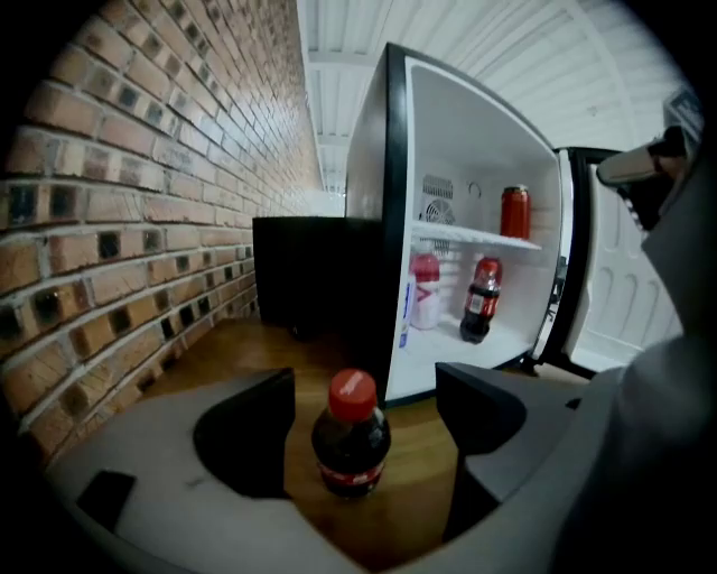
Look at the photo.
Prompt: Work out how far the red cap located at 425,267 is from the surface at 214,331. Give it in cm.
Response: about 54.8 cm

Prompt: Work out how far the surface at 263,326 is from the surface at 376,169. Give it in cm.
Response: about 46.2 cm

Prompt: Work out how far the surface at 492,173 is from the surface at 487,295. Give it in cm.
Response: about 33.2 cm

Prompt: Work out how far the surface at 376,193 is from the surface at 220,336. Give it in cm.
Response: about 47.4 cm

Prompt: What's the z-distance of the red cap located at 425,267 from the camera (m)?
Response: about 0.326 m

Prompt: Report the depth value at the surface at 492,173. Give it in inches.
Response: about 12.7 in

